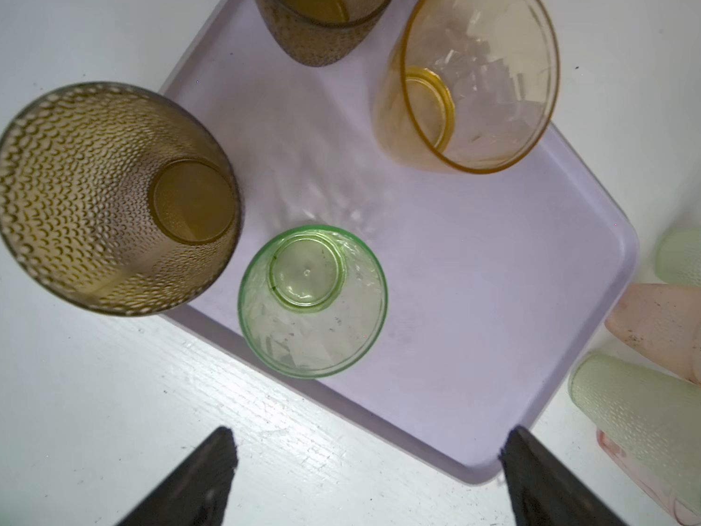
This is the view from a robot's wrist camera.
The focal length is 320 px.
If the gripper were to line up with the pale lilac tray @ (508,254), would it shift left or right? I'm going with right.
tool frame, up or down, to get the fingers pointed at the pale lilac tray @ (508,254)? It's down.
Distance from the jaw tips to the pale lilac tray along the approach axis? 18.2 cm forward.
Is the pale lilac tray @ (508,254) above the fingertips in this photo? Yes.
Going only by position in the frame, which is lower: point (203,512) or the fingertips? In the frame, point (203,512) appears lower than the fingertips.
